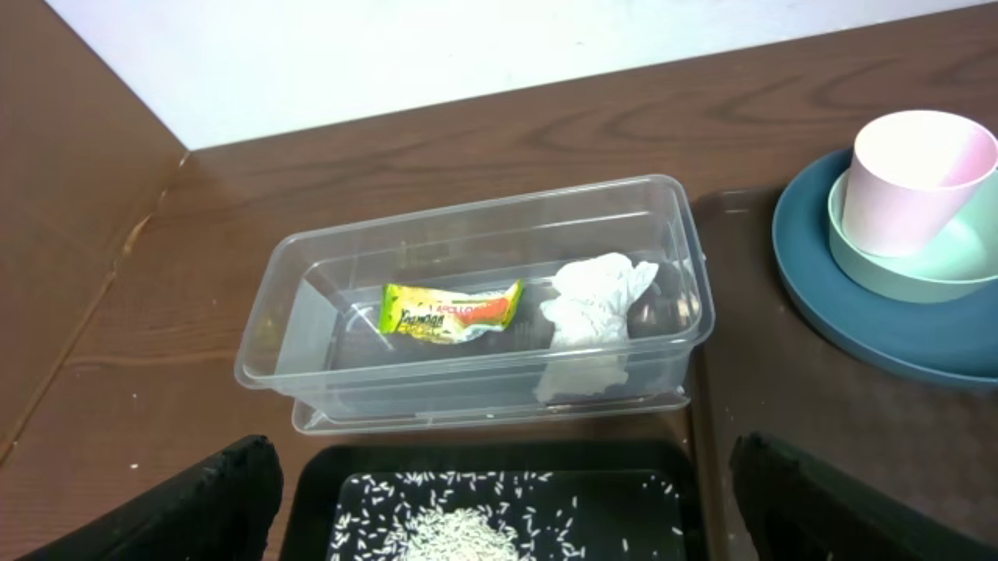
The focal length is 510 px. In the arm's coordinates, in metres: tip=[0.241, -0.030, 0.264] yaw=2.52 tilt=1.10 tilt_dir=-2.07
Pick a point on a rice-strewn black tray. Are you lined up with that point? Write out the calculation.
Rice-strewn black tray: pixel (612, 477)
Where the gripper would land if lowered vertically: below the picture
Gap right in the picture ≈ 0.018 m
Gap up in the picture ≈ 0.066 m
Picture right, in the arm's axes = (cos(yaw), sin(yaw)) = (cos(2.52), sin(2.52)) = (-0.813, 0.582)
Picture up, in the arm's axes = (-sin(yaw), cos(yaw)) = (-0.582, -0.813)
Move = gap right × picture right + gap up × picture up = 0.018 × (-0.813, 0.582) + 0.066 × (-0.582, -0.813) = (-0.053, -0.043) m
Goal = tip + move = (0.241, -0.030) + (-0.053, -0.043) = (0.188, -0.073) m
Length of the move = √((-0.053)² + (-0.043)²) = 0.068 m
Lined up (within 0.02 m)? 0.068 ≥ 0.02, so no
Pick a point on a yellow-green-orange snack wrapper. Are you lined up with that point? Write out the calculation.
Yellow-green-orange snack wrapper: pixel (442, 317)
Where the gripper would land if lowered vertically: below the picture
Gap right in the picture ≈ -0.107 m
Gap up in the picture ≈ 0.196 m
Picture right, in the arm's axes = (cos(yaw), sin(yaw)) = (cos(2.52), sin(2.52)) = (-0.813, 0.582)
Picture up, in the arm's axes = (-sin(yaw), cos(yaw)) = (-0.582, -0.813)
Move = gap right × picture right + gap up × picture up = -0.107 × (-0.813, 0.582) + 0.196 × (-0.582, -0.813) = (-0.027, -0.222) m
Goal = tip + move = (0.241, -0.030) + (-0.027, -0.222) = (0.214, -0.252) m
Length of the move = √((-0.027)² + (-0.222)²) = 0.224 m
Lined up (within 0.02 m)? 0.224 ≥ 0.02, so no
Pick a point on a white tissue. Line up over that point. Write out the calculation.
White tissue: pixel (601, 285)
Where the gripper would land if lowered vertically: below the picture
Gap right in the picture ≈ 0.026 m
Gap up in the picture ≈ 0.201 m
Picture right, in the arm's axes = (cos(yaw), sin(yaw)) = (cos(2.52), sin(2.52)) = (-0.813, 0.582)
Picture up, in the arm's axes = (-sin(yaw), cos(yaw)) = (-0.582, -0.813)
Move = gap right × picture right + gap up × picture up = 0.026 × (-0.813, 0.582) + 0.201 × (-0.582, -0.813) = (-0.138, -0.148) m
Goal = tip + move = (0.241, -0.030) + (-0.138, -0.148) = (0.103, -0.178) m
Length of the move = √((-0.138)² + (-0.148)²) = 0.202 m
Lined up before the move (within 0.02 m)? 0.202 ≥ 0.02, so no
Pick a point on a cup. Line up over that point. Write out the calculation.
Cup: pixel (927, 150)
Where the gripper would land if lowered vertically: below the picture
Gap right in the picture ≈ 0.250 m
Gap up in the picture ≈ 0.243 m
Picture right, in the arm's axes = (cos(yaw), sin(yaw)) = (cos(2.52), sin(2.52)) = (-0.813, 0.582)
Picture up, in the arm's axes = (-sin(yaw), cos(yaw)) = (-0.582, -0.813)
Move = gap right × picture right + gap up × picture up = 0.250 × (-0.813, 0.582) + 0.243 × (-0.582, -0.813) = (-0.345, -0.052) m
Goal = tip + move = (0.241, -0.030) + (-0.345, -0.052) = (-0.104, -0.082) m
Length of the move = √((-0.345)² + (-0.052)²) = 0.349 m
Lined up before the move (within 0.02 m)? 0.349 ≥ 0.02, so no
